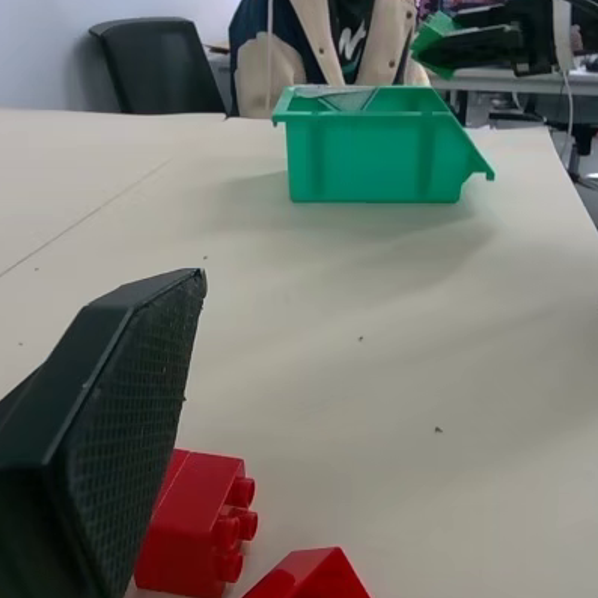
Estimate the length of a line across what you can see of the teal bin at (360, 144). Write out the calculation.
Physical size ~ 14.6 cm
Opposite edges: (286, 144), (472, 144)
Apparent size = 472 - 286 = 186 px
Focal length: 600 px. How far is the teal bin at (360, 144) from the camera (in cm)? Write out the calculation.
Depth = focal length * physical size / apparent size = 600 * 14.6 / 186 = 47.1 cm
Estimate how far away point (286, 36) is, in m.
0.96
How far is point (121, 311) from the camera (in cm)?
7.5
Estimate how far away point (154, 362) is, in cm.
7.8
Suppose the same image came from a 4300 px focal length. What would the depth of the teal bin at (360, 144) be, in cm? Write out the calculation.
Depth = focal length * physical size / apparent size = 4300 * 14.6 / 186 = 337.5 cm
